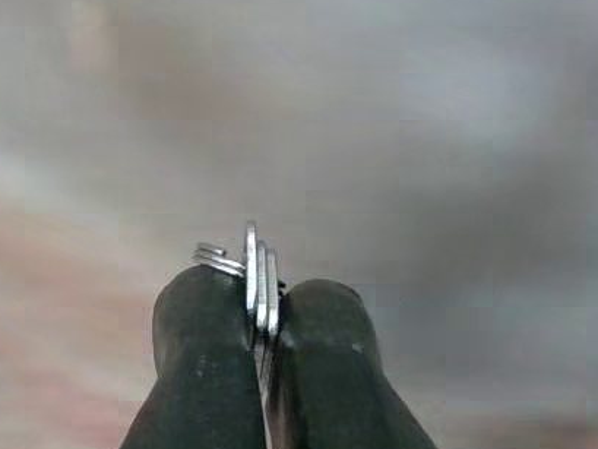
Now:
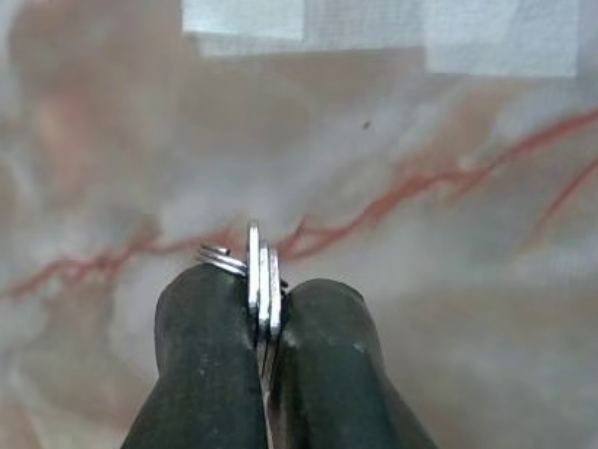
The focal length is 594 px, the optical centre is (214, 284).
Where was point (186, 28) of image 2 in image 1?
out of view
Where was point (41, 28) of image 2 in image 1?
out of view
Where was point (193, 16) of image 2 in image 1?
out of view
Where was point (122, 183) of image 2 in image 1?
out of view
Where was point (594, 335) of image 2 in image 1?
out of view
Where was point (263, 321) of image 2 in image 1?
moved
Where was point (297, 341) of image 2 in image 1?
on the gripper
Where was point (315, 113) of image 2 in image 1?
out of view
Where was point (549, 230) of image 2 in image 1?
out of view
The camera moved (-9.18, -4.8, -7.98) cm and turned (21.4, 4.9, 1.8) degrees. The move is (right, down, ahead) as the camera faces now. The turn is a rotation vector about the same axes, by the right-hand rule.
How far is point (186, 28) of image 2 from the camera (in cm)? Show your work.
In image 1: out of view, so can't triangulate
Estimated depth ≈ 17.1 cm
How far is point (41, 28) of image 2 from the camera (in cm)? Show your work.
In image 1: out of view, so can't triangulate
Estimated depth ≈ 18.6 cm
